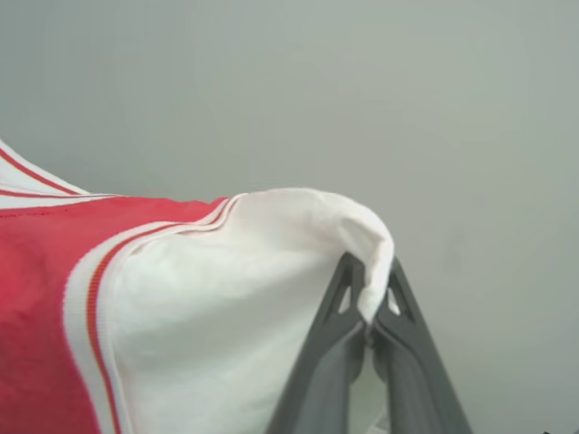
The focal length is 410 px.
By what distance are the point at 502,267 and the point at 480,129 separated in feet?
0.604

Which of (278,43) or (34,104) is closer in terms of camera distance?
(278,43)

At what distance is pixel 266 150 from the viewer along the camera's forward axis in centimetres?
55.9

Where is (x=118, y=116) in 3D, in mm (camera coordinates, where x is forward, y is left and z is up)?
(641, 249, 148)

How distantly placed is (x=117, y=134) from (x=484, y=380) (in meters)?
0.674

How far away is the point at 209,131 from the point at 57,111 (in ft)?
0.905

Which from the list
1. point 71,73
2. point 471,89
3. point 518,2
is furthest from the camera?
point 71,73

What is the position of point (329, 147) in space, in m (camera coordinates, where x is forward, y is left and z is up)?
(0.517, -0.052, 0.089)

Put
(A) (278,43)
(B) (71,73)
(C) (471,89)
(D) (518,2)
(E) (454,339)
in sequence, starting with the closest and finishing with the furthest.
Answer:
(D) (518,2) → (C) (471,89) → (A) (278,43) → (E) (454,339) → (B) (71,73)

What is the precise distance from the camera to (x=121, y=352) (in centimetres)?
13.8

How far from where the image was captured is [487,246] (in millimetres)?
481

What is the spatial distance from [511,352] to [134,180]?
24.90 inches

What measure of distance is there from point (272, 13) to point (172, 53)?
15.5cm

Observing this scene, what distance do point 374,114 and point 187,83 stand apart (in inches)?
10.19

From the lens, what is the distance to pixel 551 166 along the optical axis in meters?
0.410

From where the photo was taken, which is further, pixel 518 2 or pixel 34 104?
pixel 34 104

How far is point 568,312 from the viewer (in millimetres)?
470

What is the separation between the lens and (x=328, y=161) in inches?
20.70

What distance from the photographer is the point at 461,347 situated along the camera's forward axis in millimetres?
563

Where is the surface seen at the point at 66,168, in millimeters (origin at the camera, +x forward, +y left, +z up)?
(735, 368, 80)

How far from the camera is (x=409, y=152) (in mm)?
475

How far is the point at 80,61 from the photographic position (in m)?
0.625
